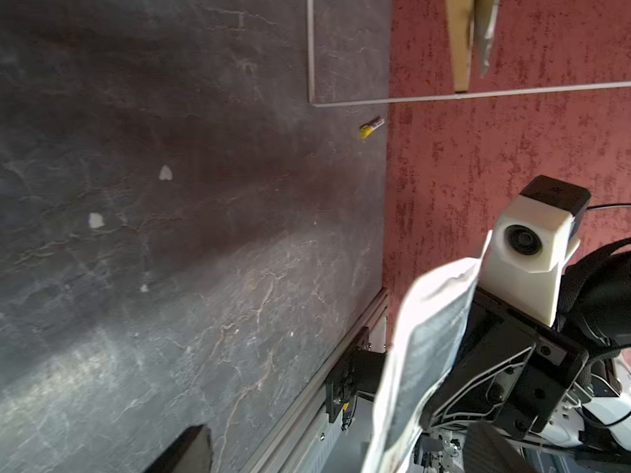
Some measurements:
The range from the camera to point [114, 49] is 171mm.
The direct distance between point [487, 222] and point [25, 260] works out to 767mm.
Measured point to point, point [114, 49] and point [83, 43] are 15mm apart.
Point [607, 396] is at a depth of 271mm.
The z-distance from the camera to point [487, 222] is 717mm.
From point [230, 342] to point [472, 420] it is 181mm.
